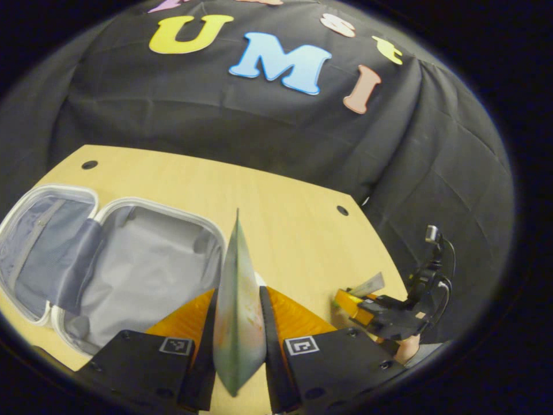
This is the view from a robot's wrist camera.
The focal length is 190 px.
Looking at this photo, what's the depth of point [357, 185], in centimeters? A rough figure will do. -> Approx. 116 cm.
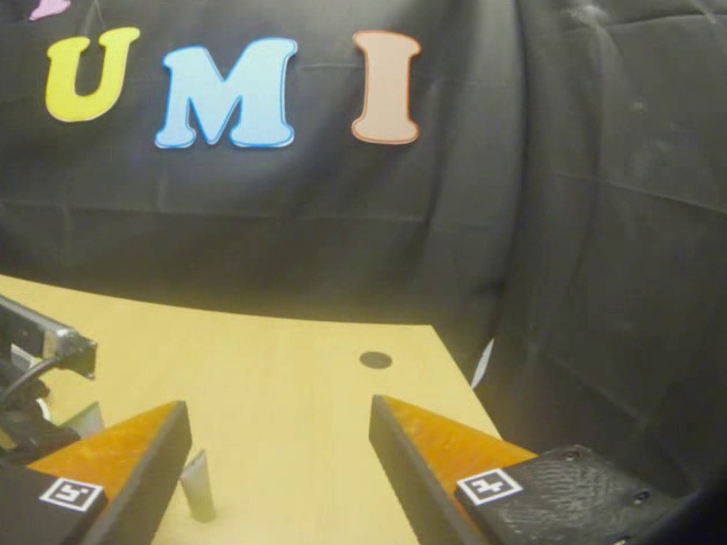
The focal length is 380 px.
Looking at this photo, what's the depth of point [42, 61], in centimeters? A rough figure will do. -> Approx. 55 cm.
